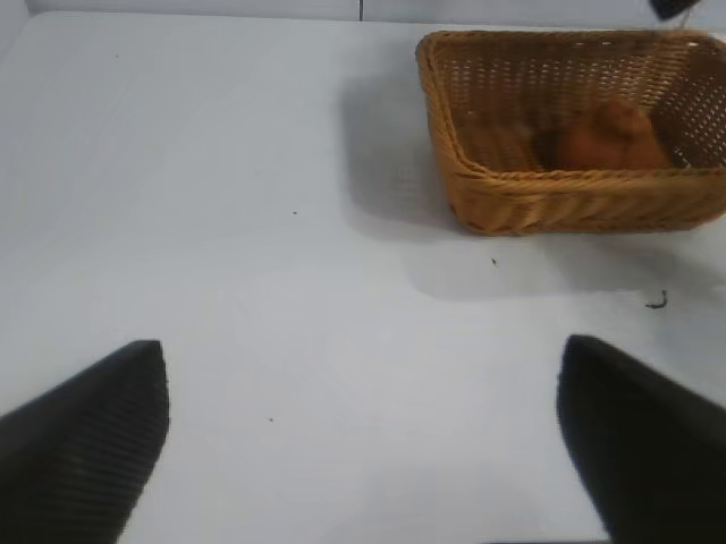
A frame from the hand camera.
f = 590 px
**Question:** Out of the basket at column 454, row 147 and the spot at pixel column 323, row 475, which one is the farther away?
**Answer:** The basket at column 454, row 147.

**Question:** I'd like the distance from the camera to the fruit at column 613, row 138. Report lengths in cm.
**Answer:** 47.9 centimeters.

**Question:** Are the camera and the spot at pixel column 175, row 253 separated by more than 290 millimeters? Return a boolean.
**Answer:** True

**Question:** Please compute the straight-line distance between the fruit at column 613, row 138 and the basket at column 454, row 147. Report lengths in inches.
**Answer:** 6.0 inches.

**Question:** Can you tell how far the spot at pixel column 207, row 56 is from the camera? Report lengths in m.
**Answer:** 0.620 meters.

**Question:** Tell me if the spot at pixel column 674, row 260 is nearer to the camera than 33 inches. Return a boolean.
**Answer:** True

